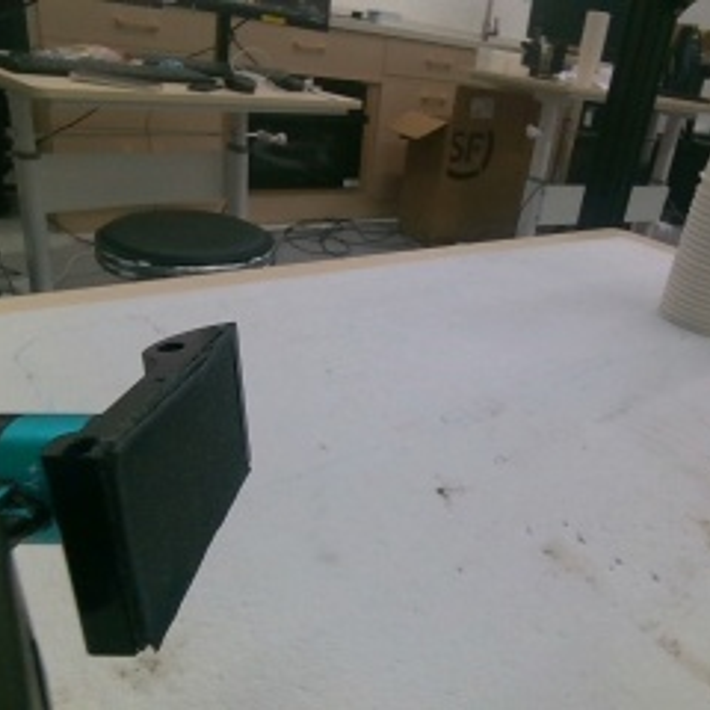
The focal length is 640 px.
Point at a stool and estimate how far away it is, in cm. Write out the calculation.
Location: (164, 244)
Endpoints: (96, 244), (273, 244)
Size in pixels = 273 - 96 = 177 px
True size: about 30.3 cm
Depth = focal length * true size / size in pixels = 640 * 30.3 / 177 = 109.6 cm
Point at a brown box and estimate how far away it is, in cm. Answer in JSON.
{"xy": [468, 152], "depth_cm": 264.1}
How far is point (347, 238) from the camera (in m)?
2.775
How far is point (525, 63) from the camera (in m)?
2.504
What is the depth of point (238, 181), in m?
1.965
